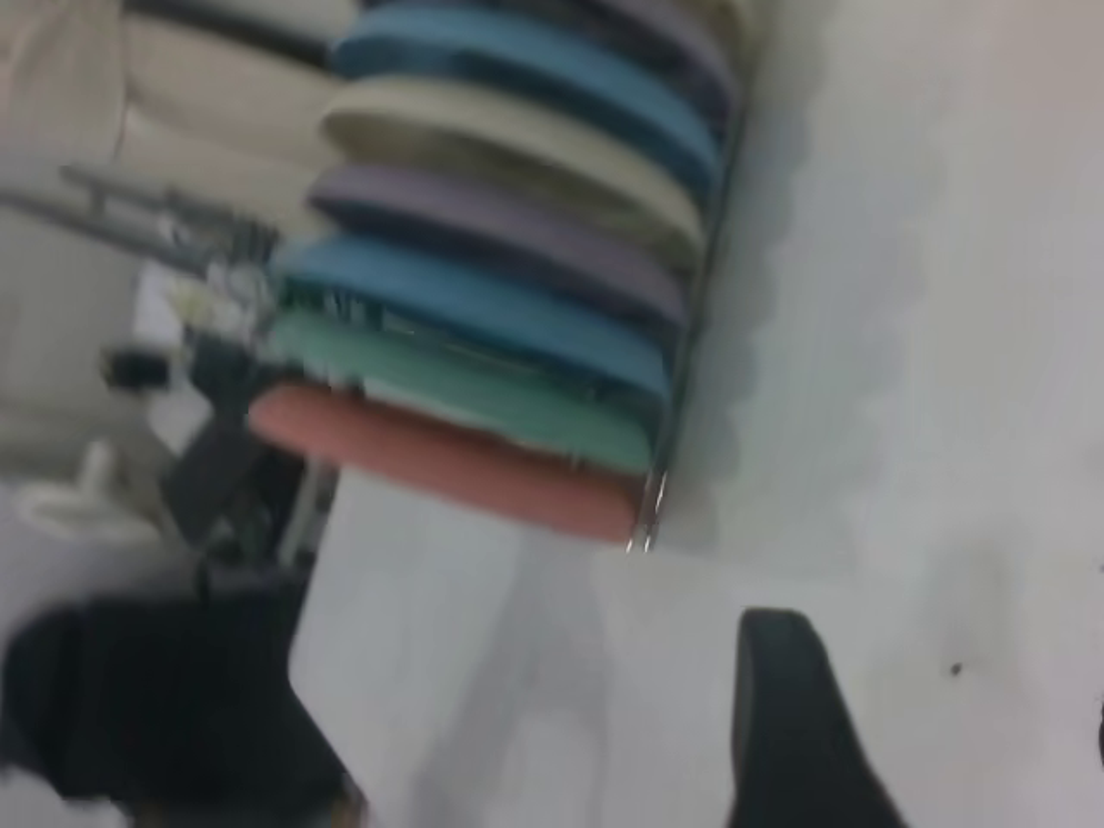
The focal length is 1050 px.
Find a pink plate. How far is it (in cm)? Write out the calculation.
Location: (459, 463)
Opposite edges: (256, 403), (634, 518)
Span in the image = sqrt((634 - 256)**2 + (518 - 403)**2) = 395 px
True span ~ 18.5 cm
Distance = focal length * true span / span in the image = 1050 * 18.5 / 395 = 49.2 cm
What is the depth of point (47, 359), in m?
2.638
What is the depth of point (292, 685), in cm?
94.5
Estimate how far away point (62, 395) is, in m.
2.691
